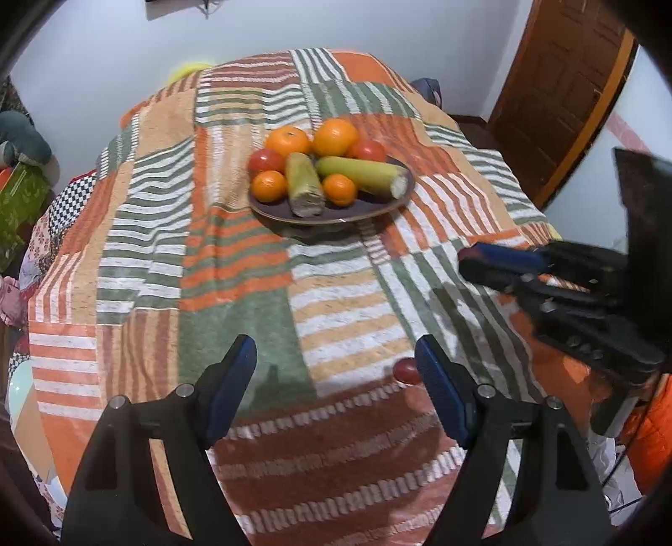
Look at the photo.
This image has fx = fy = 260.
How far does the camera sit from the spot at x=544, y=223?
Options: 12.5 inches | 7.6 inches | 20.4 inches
12.5 inches
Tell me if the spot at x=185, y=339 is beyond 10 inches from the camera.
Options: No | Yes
No
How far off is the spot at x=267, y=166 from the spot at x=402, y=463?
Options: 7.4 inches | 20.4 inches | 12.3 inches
12.3 inches
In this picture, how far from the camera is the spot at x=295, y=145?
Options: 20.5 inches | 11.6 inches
11.6 inches
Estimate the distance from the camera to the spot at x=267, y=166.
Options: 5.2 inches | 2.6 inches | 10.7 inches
10.7 inches
